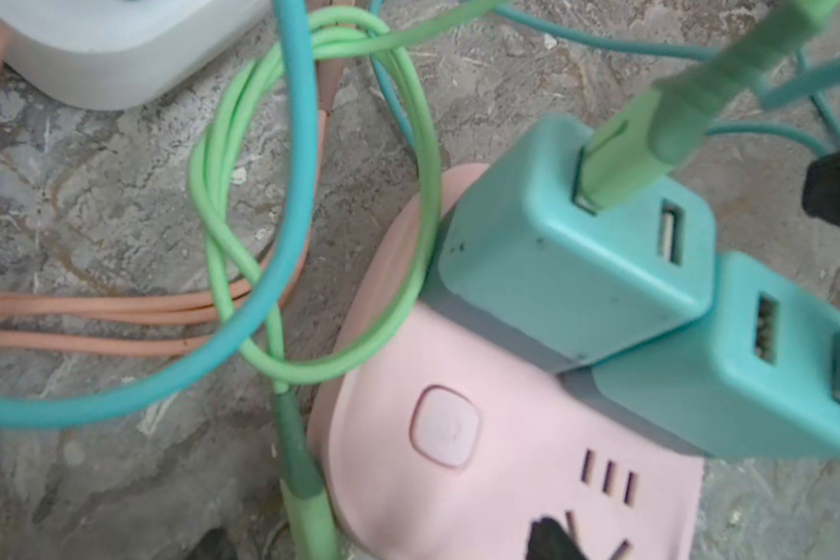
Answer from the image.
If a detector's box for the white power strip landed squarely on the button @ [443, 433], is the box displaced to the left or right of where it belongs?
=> right
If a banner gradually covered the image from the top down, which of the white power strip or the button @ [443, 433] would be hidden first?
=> the white power strip
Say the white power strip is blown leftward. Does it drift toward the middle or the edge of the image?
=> the edge
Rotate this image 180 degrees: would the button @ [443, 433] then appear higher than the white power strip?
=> yes
